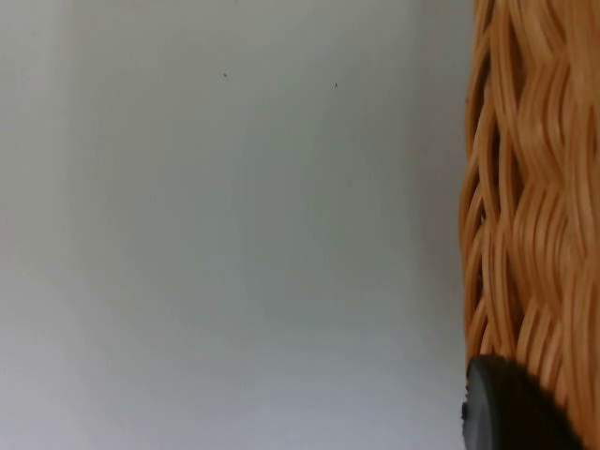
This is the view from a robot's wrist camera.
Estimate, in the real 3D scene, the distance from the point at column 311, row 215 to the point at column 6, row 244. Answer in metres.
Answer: 0.134 metres
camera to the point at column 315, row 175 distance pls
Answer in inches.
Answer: 11.2 inches
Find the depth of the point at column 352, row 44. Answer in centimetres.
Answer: 29.4 centimetres
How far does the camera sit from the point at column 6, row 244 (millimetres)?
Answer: 239 millimetres
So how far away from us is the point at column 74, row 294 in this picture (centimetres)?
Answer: 24.6 centimetres
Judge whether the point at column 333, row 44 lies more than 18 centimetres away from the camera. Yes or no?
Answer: yes
